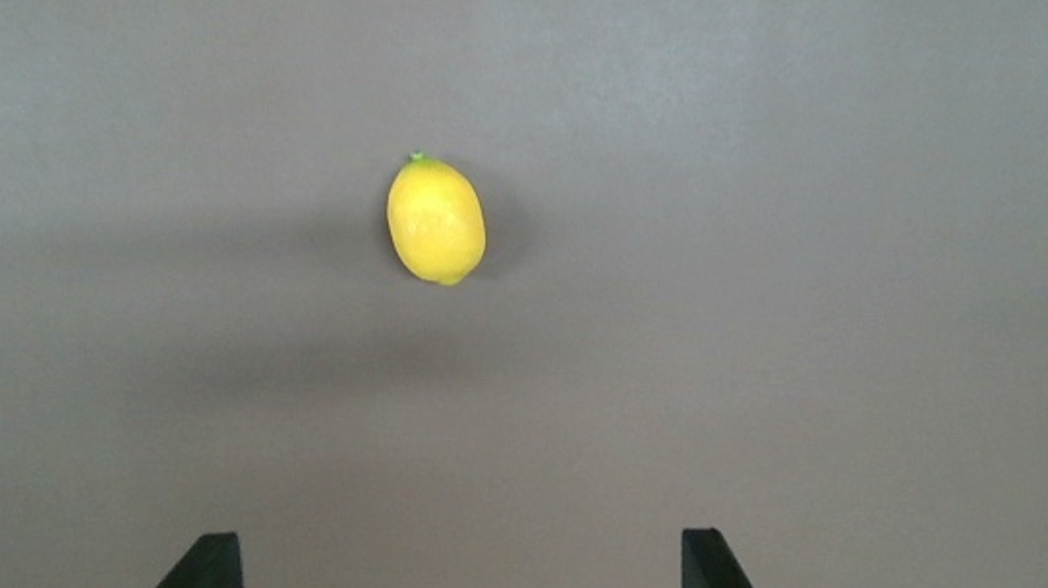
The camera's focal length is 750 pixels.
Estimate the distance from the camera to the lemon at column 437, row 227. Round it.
Depth: 19 inches.
